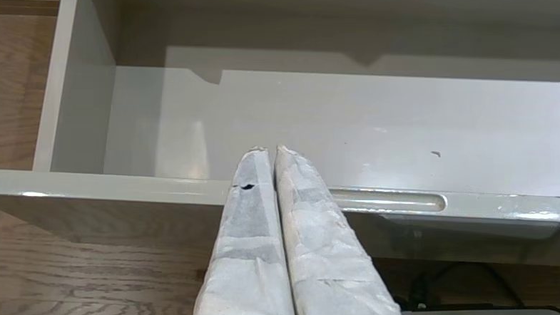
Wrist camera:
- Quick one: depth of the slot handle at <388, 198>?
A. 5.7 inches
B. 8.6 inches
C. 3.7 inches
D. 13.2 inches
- D. 13.2 inches
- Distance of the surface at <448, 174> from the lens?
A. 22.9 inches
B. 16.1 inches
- A. 22.9 inches
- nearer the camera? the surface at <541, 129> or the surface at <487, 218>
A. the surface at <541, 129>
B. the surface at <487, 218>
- B. the surface at <487, 218>
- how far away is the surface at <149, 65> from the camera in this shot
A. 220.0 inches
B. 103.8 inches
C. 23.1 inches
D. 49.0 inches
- C. 23.1 inches
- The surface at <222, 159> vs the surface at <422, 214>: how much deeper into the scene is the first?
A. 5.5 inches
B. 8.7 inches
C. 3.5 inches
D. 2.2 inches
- B. 8.7 inches
